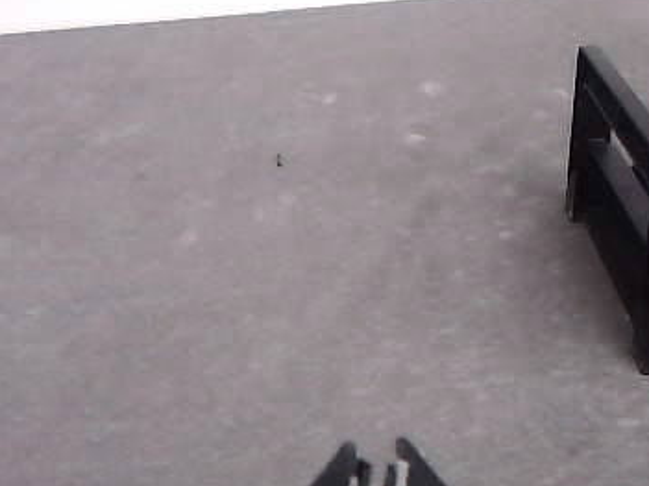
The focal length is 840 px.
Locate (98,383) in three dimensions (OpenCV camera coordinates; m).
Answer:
(-0.086, 0.054, 0.326)

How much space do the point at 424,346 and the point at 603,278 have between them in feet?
0.28

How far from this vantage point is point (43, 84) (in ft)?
2.02

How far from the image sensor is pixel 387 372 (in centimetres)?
31.2

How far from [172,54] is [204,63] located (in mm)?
38

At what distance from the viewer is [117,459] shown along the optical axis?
0.29 m

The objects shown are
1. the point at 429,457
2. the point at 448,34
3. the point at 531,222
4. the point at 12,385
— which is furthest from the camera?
the point at 448,34

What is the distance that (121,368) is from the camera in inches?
13.07

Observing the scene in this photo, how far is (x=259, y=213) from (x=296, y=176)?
4.1 centimetres

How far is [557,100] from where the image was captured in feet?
1.65

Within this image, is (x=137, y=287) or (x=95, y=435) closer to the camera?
(x=95, y=435)

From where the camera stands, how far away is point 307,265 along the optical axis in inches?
14.95

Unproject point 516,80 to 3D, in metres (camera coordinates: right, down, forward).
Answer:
(0.123, -0.104, 0.535)

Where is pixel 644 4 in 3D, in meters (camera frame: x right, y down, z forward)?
(0.244, -0.182, 0.634)

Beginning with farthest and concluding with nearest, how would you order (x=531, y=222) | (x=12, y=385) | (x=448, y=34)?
1. (x=448, y=34)
2. (x=531, y=222)
3. (x=12, y=385)

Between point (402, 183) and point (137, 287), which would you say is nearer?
point (137, 287)

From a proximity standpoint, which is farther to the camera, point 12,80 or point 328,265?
point 12,80

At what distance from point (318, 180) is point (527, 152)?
0.11 m

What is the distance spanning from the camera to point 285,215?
1.380 feet

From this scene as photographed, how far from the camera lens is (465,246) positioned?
1.239 ft

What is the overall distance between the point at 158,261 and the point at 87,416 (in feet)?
0.34

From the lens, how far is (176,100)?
56.5 cm

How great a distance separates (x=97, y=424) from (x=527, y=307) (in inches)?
6.72
